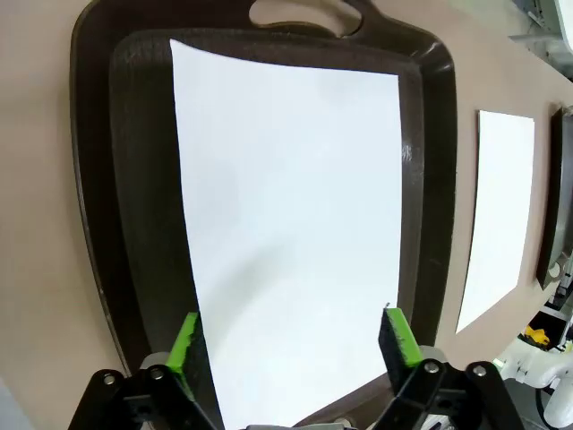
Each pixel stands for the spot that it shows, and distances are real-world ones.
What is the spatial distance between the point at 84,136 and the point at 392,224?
0.779 feet

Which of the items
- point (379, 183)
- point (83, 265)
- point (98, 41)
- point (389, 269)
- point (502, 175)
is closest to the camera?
point (98, 41)

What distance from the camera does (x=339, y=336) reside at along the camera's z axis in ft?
0.876

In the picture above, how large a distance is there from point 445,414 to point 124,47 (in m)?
0.224

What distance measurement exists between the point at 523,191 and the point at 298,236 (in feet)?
1.381

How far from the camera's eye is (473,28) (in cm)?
28.9

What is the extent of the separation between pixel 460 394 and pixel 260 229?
153 mm

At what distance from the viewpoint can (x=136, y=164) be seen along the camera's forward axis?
0.168 meters

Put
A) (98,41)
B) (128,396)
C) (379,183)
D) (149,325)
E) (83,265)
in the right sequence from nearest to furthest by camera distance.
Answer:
1. (128,396)
2. (98,41)
3. (83,265)
4. (149,325)
5. (379,183)

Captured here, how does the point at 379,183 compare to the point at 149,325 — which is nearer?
the point at 149,325

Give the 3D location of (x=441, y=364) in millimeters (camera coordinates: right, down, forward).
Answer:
(53, 50, 92)

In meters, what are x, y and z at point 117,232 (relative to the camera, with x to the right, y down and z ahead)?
(-0.094, 0.009, 0.167)

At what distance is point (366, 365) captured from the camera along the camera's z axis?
298mm

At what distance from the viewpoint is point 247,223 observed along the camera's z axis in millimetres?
203

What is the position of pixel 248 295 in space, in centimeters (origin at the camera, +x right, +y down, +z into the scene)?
(-2.4, 5.3, 21.4)

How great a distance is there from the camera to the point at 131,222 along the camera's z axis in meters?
0.173

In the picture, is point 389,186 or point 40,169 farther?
point 389,186

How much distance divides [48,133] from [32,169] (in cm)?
2.3

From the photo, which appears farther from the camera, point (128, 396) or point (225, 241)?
point (225, 241)

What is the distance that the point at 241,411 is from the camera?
0.233m

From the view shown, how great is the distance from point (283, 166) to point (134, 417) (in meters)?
0.165

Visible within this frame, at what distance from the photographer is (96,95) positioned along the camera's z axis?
0.466ft

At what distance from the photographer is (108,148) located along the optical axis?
0.157 metres
